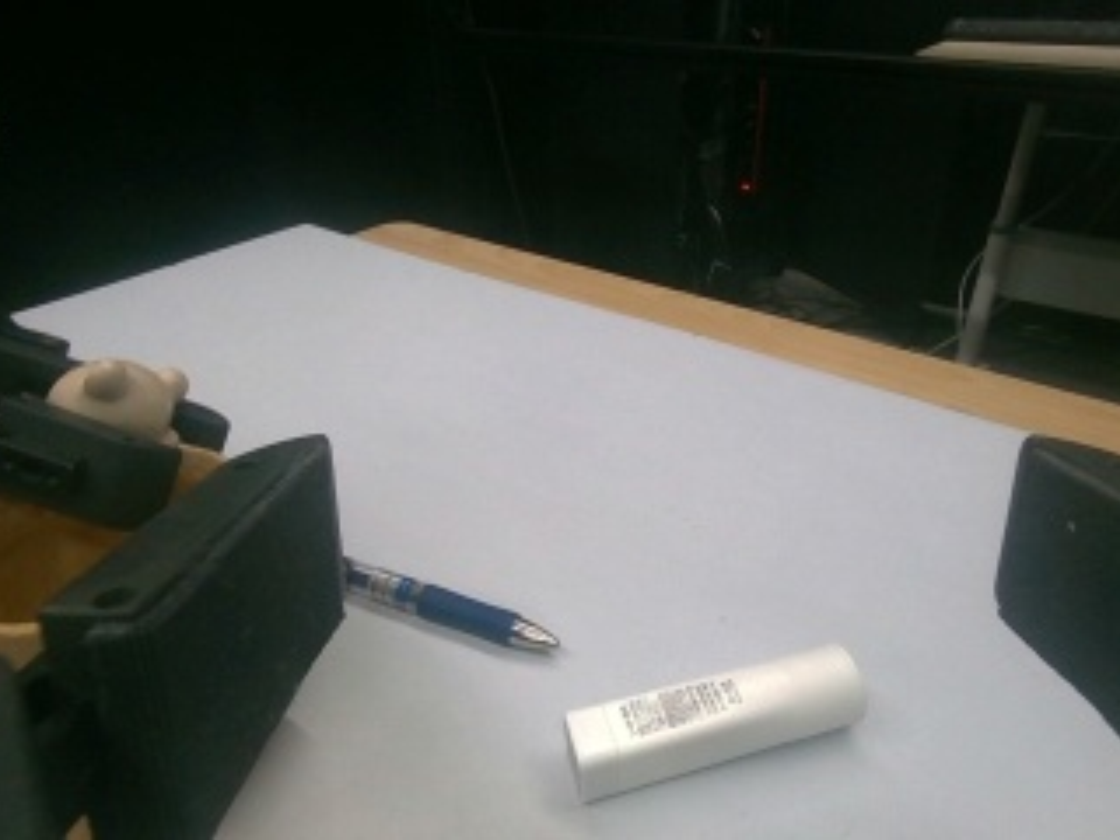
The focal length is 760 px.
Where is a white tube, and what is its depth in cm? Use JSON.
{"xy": [673, 729], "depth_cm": 21.6}
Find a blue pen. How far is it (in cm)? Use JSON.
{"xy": [453, 610], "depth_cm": 27.1}
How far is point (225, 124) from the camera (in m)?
1.167
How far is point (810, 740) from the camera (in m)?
0.235
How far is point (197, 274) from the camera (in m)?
0.571
